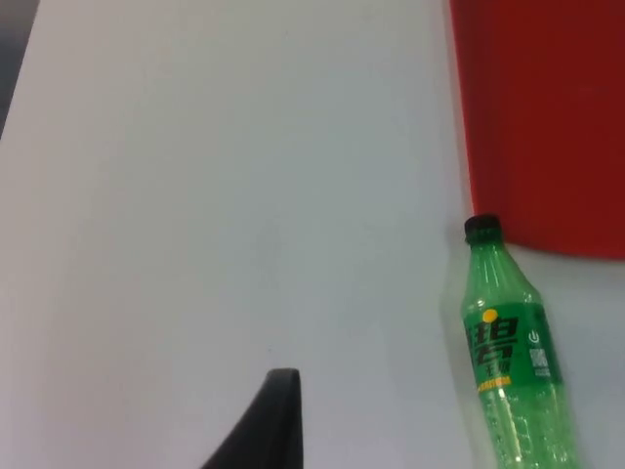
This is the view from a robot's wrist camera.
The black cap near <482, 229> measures 2.8 cm across.
